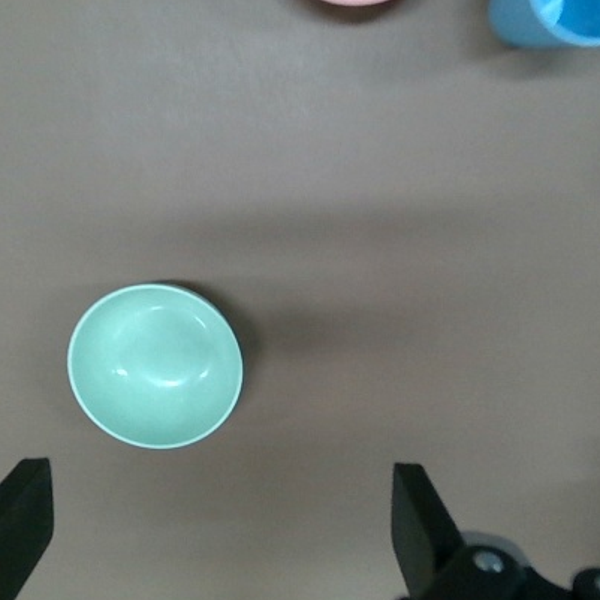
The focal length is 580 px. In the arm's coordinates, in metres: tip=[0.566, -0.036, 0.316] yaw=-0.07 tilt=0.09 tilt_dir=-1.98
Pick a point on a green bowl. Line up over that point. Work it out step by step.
Green bowl: pixel (153, 352)
Where the gripper would land: (259, 260)
Offset right in the picture: about -0.092 m
Offset up in the picture: about -0.078 m
Picture right, in the arm's axes = (cos(yaw), sin(yaw)) = (cos(-0.07), sin(-0.07)) = (0.998, -0.070)
Picture up, in the arm's axes = (-sin(yaw), cos(yaw)) = (0.070, 0.998)
Move = offset right * picture right + offset up * picture up = -0.092 * (0.998, -0.070) + (-0.078) * (0.070, 0.998) = (-0.097, -0.071) m
New position = tip + move = (0.566, -0.036) + (-0.097, -0.071) = (0.469, -0.107) m
Distance to move = sqrt((-0.097)^2 + (-0.071)^2) = 0.120 m
Lined up to begin with (within 0.02 m)? 0.120 >= 0.02, so no
